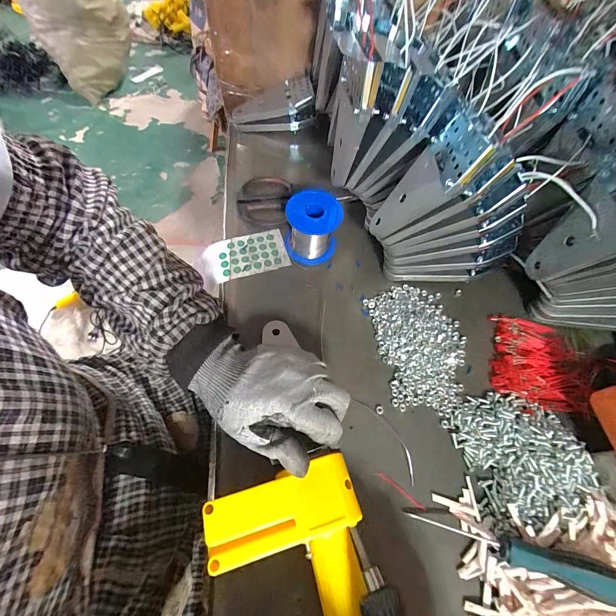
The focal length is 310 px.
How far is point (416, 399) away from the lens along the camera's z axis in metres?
0.328

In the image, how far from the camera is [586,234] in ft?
0.869

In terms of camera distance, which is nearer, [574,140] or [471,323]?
[574,140]

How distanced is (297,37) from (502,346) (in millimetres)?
500

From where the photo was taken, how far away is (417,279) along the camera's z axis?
38.3 cm

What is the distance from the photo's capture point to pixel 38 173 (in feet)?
0.778

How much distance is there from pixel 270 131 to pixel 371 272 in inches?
11.73

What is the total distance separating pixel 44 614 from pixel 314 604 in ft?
0.579

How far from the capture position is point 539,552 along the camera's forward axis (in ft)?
0.857

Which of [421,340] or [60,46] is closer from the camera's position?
[421,340]

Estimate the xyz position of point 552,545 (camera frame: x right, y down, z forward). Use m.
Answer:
(0.196, 0.189, 0.268)

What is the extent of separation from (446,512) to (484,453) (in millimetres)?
65

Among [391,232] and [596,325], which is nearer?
[391,232]

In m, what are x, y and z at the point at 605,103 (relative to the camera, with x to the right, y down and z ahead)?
(0.247, -0.170, 0.255)

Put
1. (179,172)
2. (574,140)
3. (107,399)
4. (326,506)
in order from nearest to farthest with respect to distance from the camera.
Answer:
1. (326,506)
2. (574,140)
3. (107,399)
4. (179,172)

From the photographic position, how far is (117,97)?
6.346ft

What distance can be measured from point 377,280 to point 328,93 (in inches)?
9.20

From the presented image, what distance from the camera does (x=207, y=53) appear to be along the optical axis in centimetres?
112.1

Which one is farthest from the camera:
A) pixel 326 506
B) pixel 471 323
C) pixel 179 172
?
pixel 179 172

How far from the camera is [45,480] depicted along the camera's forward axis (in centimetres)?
17.6

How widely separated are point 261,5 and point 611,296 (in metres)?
0.553

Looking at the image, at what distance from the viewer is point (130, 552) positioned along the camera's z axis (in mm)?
292

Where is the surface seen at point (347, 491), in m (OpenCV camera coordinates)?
(0.030, 0.140, 0.250)
